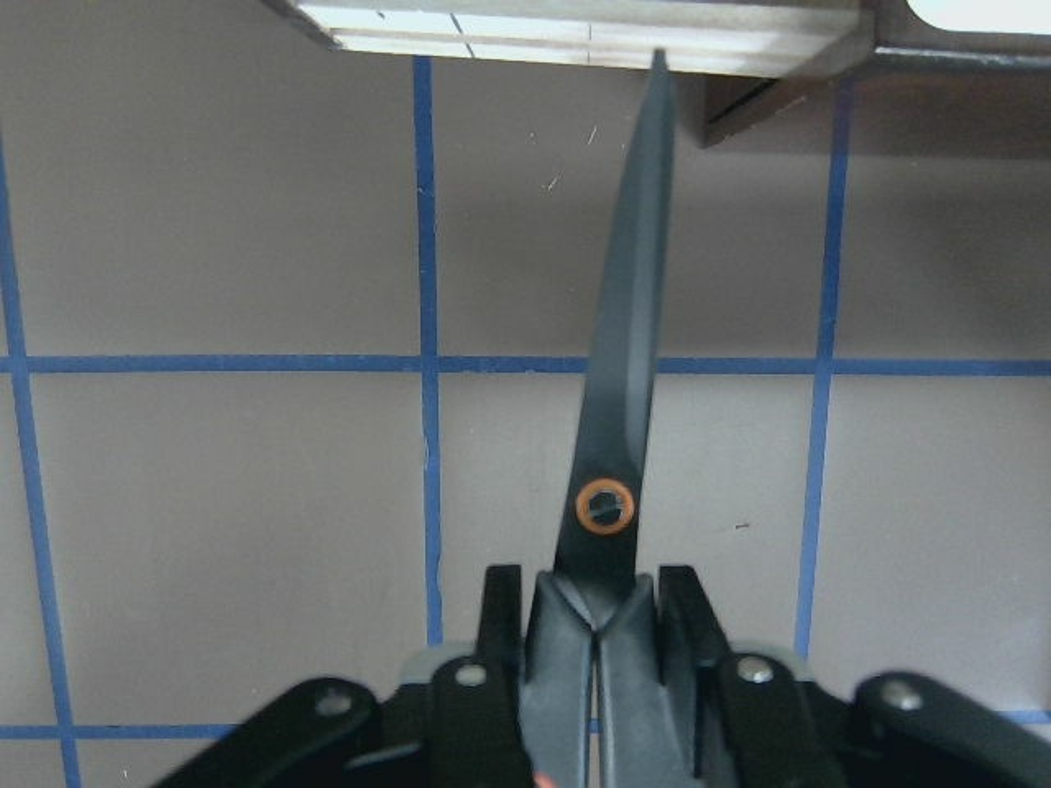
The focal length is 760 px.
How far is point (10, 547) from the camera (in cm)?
47.4
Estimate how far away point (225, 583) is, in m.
0.481
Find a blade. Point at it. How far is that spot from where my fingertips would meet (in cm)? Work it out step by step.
Where the fingertips would meet: pixel (588, 668), depth ≈ 16.0 cm
Blade: pixel (600, 516), depth ≈ 14.5 cm
Forward = object depth - fingertip depth = 14.5 - 16.0 = -1.5 cm
Right of the fingertips ≈ 0.1 cm
Down from the fingertips ≈ -3.5 cm
Distance = √(forward² + right² + down²) = √((-1.5)² + 0.1² + (-3.5)²) = 3.8 cm
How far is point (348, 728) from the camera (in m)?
0.104
